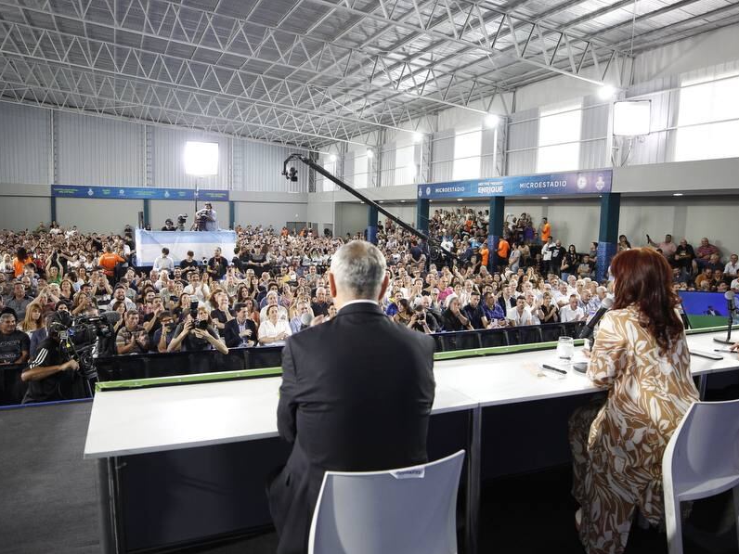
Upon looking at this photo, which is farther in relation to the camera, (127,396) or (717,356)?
(717,356)

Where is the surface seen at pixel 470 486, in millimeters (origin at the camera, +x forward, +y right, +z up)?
(2407, 452, -950)

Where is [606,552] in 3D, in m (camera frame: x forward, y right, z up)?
(2.53, 1.12, -1.30)

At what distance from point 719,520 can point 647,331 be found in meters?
1.45

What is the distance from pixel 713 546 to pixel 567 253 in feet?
43.4

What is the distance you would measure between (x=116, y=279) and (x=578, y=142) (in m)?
13.3

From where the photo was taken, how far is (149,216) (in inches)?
1030

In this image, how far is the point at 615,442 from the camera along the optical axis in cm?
242

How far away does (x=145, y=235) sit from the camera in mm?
12834

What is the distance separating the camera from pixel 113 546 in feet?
6.12

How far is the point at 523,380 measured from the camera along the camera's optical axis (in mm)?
2688

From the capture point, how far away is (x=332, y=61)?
16.6 metres

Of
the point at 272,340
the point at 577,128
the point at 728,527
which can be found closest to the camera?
the point at 728,527

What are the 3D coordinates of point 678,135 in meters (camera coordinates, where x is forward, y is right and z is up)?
(13.51, 7.73, 3.54)

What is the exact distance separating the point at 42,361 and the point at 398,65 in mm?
14558

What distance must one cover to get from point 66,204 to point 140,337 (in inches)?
884

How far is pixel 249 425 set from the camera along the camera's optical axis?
2.05m

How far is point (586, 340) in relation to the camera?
343cm

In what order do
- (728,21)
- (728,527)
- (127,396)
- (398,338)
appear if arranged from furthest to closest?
(728,21) > (728,527) > (127,396) > (398,338)

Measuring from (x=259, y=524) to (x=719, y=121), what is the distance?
14.2 meters

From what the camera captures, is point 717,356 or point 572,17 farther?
point 572,17

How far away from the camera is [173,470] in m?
2.53

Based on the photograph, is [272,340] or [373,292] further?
[272,340]
